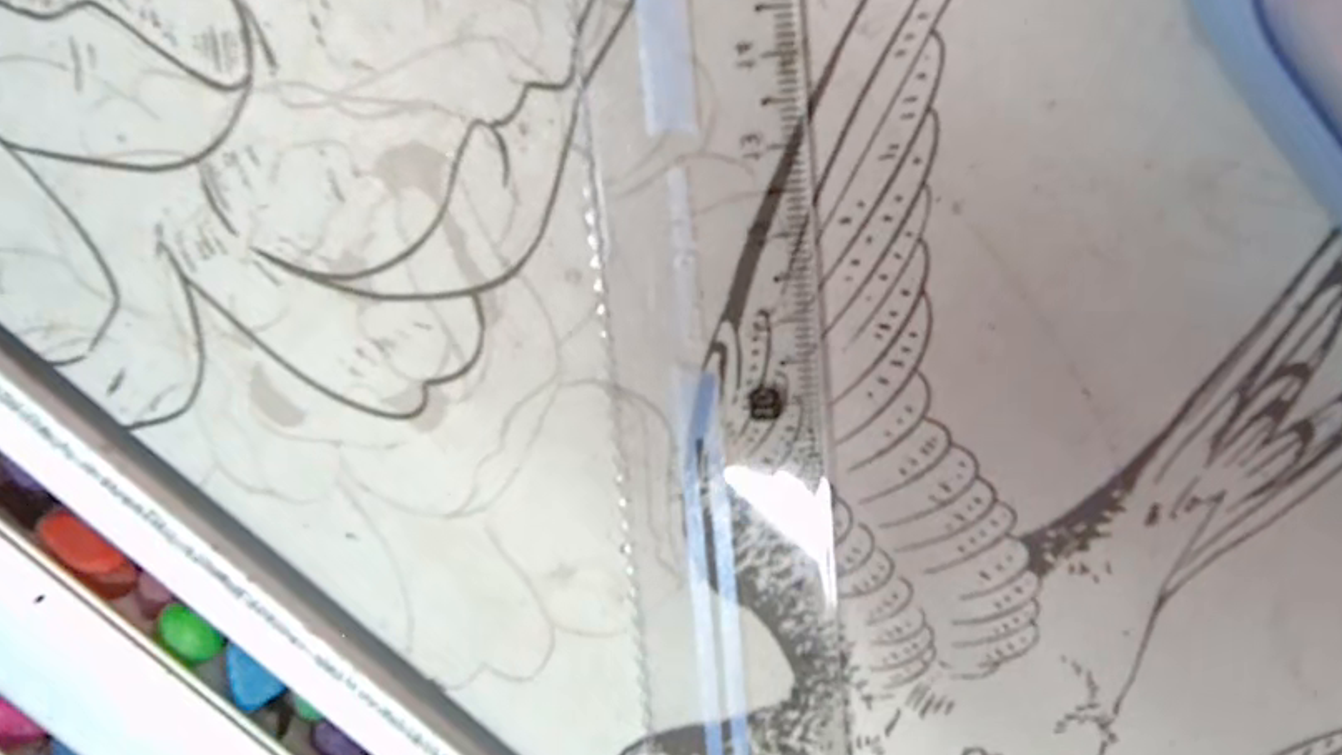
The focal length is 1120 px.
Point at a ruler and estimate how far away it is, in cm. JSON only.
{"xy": [692, 123], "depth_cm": 13.3}
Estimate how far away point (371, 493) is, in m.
0.147
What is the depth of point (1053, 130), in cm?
13.1
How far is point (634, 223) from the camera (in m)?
0.136
